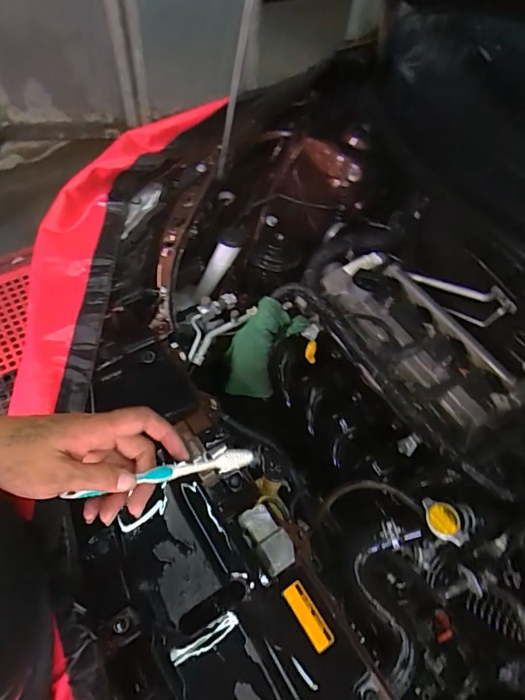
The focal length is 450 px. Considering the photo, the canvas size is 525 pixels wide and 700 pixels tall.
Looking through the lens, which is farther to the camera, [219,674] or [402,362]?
[402,362]

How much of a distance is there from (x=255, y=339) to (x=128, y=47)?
1518mm

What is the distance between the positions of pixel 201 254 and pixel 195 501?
46.3 cm

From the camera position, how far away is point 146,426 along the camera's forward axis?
38.6 cm

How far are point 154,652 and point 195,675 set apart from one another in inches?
2.03

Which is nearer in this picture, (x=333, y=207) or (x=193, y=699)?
(x=193, y=699)

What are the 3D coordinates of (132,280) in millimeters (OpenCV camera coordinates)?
(-229, -123, 796)

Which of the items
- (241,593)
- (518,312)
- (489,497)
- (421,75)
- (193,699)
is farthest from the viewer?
(518,312)

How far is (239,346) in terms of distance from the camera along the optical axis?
81.7cm

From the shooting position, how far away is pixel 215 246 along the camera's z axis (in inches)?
32.70

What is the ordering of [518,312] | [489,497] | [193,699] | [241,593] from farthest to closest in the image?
1. [518,312]
2. [489,497]
3. [241,593]
4. [193,699]

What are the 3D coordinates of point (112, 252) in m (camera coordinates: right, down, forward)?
(-0.255, -0.166, 0.764)

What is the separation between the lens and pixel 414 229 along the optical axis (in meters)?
0.96

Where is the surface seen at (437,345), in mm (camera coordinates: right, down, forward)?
(298, -7, 766)

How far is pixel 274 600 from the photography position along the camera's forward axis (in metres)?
0.55

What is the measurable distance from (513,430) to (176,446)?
53.8cm

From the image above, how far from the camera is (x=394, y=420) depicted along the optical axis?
746mm

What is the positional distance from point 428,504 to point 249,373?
0.37m

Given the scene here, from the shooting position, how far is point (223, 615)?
0.53 meters

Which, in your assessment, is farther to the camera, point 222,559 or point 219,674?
point 222,559

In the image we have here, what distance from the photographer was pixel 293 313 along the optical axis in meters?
0.84

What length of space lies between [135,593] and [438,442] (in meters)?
0.45

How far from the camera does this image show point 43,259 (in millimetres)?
718
